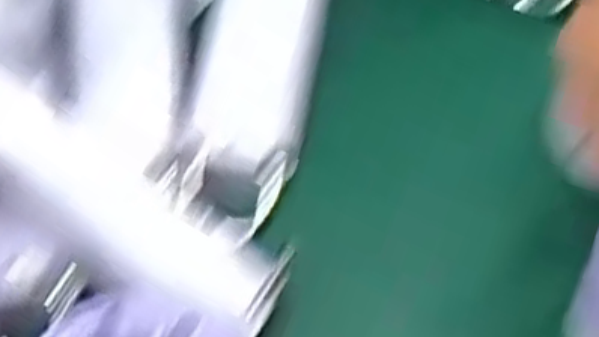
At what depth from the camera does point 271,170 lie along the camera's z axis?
39.2 cm

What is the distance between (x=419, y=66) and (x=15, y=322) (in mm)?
198

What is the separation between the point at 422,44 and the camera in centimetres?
43.6

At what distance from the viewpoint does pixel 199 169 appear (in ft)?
1.239

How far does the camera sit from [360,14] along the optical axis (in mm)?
438

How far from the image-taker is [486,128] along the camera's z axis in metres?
0.461

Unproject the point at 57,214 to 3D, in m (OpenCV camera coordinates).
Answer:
(-0.079, 0.015, 0.342)

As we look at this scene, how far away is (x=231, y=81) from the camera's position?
0.432 m

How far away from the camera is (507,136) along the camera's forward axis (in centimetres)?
45.9

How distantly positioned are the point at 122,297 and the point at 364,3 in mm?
180

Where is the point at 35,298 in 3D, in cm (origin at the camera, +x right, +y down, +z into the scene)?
(-9.0, 4.4, 36.0)

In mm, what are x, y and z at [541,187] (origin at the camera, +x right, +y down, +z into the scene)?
(115, 9, 477)

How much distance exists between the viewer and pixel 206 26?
16.98 inches

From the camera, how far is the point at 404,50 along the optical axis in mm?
444
